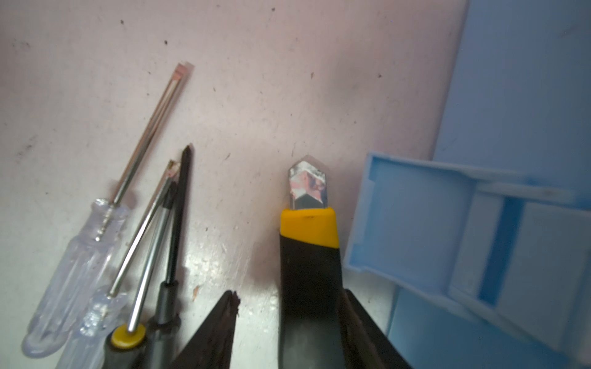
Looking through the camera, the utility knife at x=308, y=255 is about 10 centimetres away.
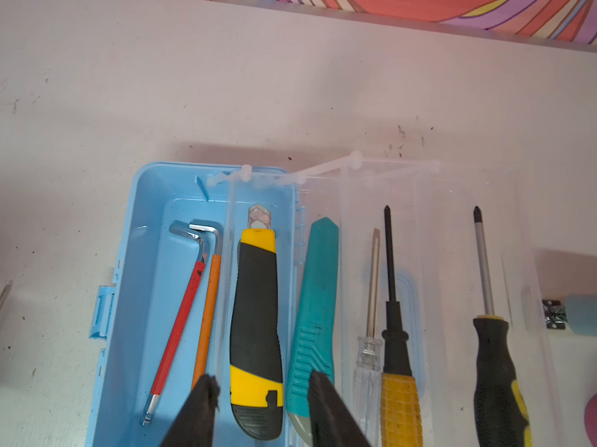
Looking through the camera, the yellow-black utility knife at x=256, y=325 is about 21 centimetres away.
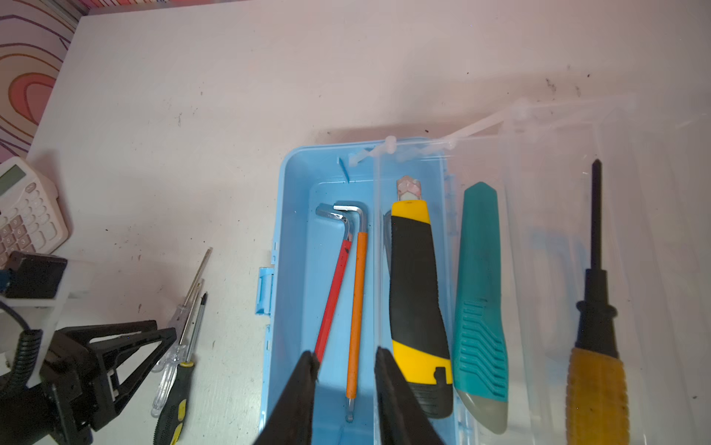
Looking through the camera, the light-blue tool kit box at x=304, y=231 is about 29 centimetres away.
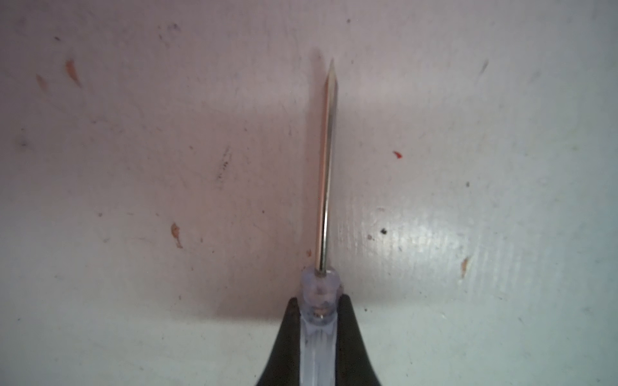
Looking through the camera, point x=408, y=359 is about 10 centimetres away.
